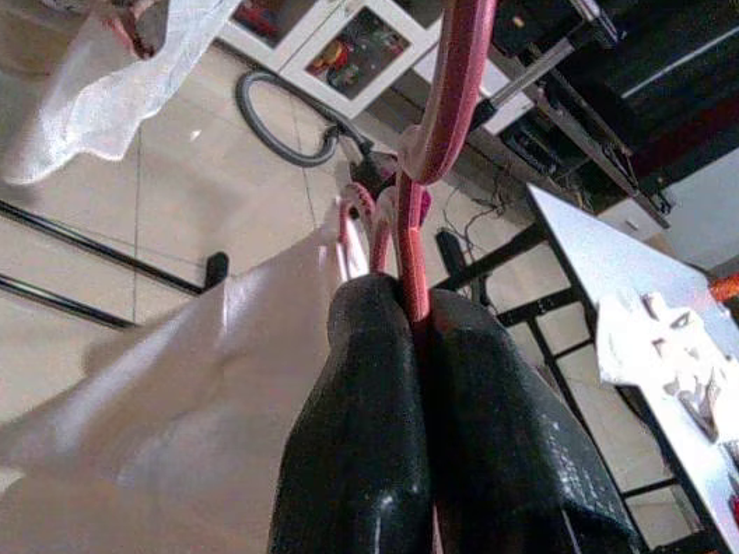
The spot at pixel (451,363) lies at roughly 7.2 centimetres from the camera.
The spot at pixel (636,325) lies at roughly 82.9 centimetres from the camera.
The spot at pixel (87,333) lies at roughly 94.0 centimetres from the camera.
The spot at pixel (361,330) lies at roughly 7.4 centimetres from the camera.
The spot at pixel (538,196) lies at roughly 86.3 centimetres from the camera.
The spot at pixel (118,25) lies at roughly 54.7 centimetres from the camera.
